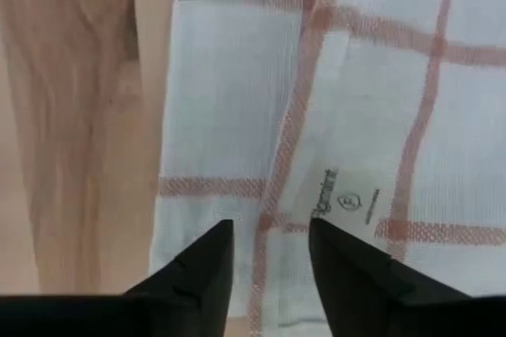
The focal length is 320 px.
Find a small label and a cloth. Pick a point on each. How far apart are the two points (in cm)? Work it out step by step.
Small label: pixel (338, 197), depth ≈ 11.4 cm
Cloth: pixel (392, 85), depth ≈ 10.9 cm
Offset across the image ≈ 4.2 cm
Depth offset = 11.4 - 10.9 = 0.5 cm
Distance = √(offset across the image² + depth offset²) = √(4.2² + 0.5²) = 4.2 cm
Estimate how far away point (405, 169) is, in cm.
11.4
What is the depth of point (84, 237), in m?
0.12
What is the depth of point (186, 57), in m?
0.10
